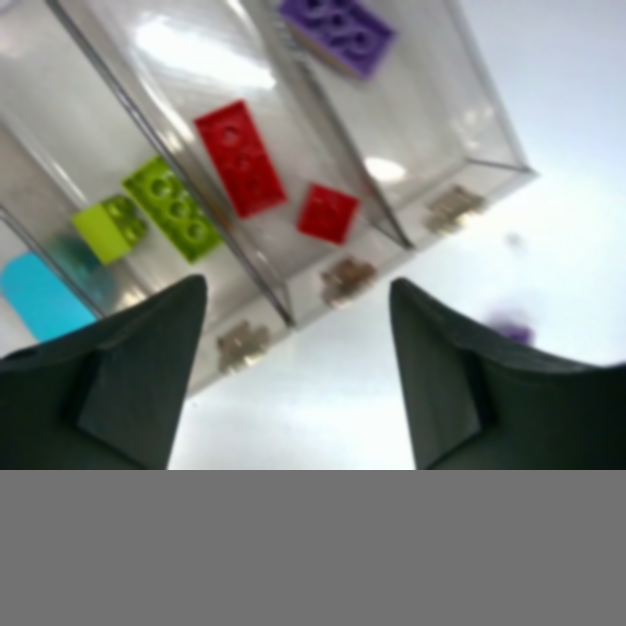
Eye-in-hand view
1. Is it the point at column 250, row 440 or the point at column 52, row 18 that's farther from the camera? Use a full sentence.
Of the pair the point at column 250, row 440 and the point at column 52, row 18, the one farther out is the point at column 250, row 440.
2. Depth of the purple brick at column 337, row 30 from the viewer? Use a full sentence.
In this image, the depth of the purple brick at column 337, row 30 is roughly 201mm.
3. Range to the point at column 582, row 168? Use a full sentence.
Seen from the camera, the point at column 582, row 168 lies at a depth of 269mm.
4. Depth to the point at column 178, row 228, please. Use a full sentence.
In this image, the depth of the point at column 178, row 228 is roughly 223mm.
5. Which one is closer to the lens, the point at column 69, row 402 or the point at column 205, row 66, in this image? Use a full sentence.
Weighing the point at column 69, row 402 against the point at column 205, row 66 for camera distance, the nearer is the point at column 69, row 402.
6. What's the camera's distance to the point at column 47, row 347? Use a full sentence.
Along the camera's viewing axis, the point at column 47, row 347 is 79mm out.
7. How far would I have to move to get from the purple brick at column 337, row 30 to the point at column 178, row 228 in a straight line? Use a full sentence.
The purple brick at column 337, row 30 and the point at column 178, row 228 sit about 141mm from each other.
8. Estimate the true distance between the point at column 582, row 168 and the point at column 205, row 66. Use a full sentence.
Measured in 3D, the distance from the point at column 582, row 168 to the point at column 205, row 66 is 264mm.
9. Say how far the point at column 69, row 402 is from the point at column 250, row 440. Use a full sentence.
The distance of the point at column 69, row 402 from the point at column 250, row 440 is about 266mm.
